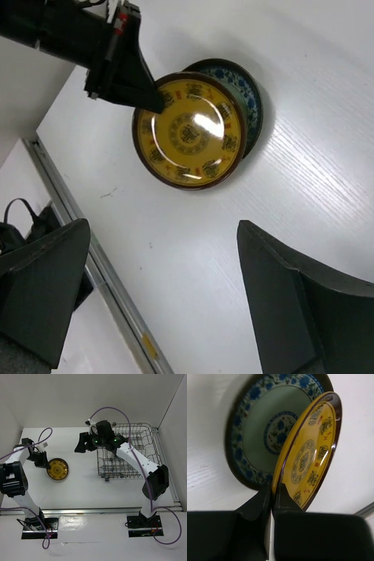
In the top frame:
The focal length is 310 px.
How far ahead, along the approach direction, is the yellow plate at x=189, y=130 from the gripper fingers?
23.5 centimeters
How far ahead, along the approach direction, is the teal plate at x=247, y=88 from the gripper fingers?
25.6 centimeters
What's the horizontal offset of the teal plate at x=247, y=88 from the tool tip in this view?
9.5 centimeters to the right
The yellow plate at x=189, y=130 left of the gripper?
Nope
